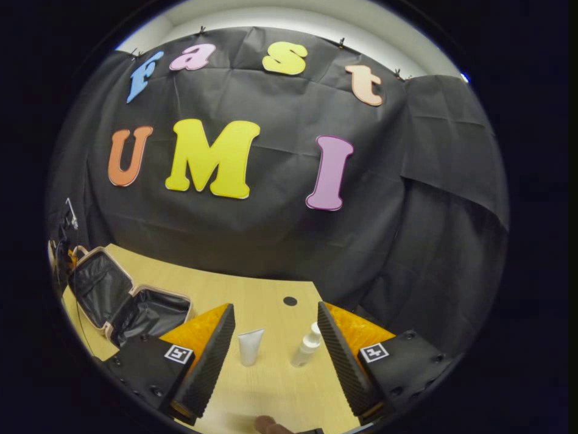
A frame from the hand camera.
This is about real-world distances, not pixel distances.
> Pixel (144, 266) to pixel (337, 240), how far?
85.4 centimeters
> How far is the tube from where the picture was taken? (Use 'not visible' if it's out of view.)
31.2 centimeters
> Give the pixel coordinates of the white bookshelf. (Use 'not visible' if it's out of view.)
not visible
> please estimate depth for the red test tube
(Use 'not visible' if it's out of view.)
not visible
